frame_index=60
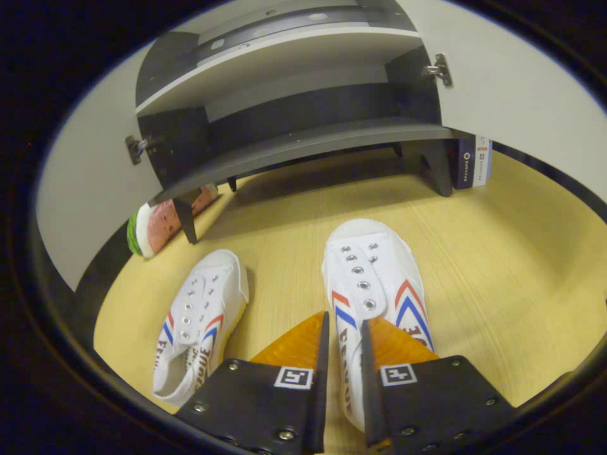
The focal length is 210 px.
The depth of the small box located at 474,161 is 235 millimetres.
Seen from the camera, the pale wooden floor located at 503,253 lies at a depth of 146 millimetres.
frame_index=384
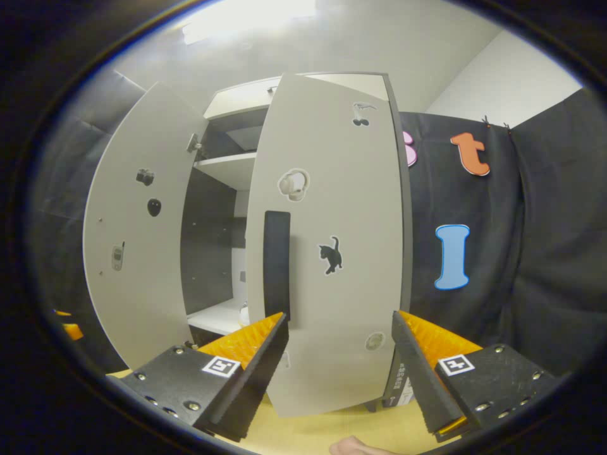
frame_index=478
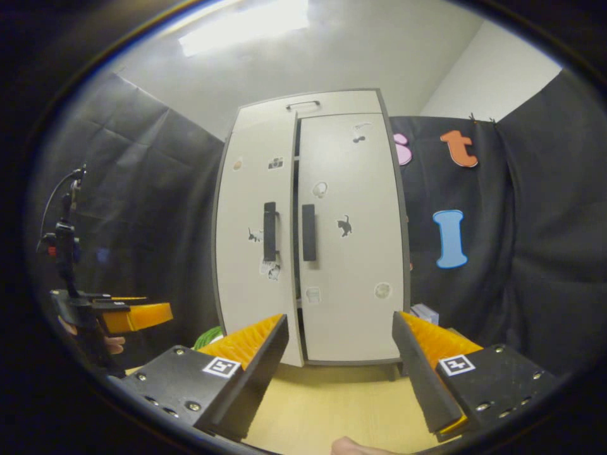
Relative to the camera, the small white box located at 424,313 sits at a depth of 508 millimetres.
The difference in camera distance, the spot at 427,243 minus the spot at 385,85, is -793 millimetres.
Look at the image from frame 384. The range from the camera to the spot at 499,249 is 590 millimetres.
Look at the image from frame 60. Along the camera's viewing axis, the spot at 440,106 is 185 millimetres out.
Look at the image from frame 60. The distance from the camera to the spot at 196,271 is 219 millimetres.
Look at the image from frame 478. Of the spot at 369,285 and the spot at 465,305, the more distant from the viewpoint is the spot at 465,305.
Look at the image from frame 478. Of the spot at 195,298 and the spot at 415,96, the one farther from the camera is the spot at 415,96.
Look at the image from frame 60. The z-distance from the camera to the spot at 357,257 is 166 millimetres.
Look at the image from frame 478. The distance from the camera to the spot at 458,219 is 779 millimetres.
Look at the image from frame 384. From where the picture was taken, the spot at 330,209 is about 294 millimetres away.
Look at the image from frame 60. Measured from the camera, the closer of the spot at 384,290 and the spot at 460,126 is the spot at 384,290.
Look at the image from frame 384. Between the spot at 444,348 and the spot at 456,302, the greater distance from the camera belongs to the spot at 456,302.
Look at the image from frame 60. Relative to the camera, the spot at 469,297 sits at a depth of 131 millimetres.
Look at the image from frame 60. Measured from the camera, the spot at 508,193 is 217 millimetres away.
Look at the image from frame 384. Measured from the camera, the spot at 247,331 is 114 millimetres away.
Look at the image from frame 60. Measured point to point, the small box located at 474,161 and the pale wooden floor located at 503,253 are 197 millimetres apart.
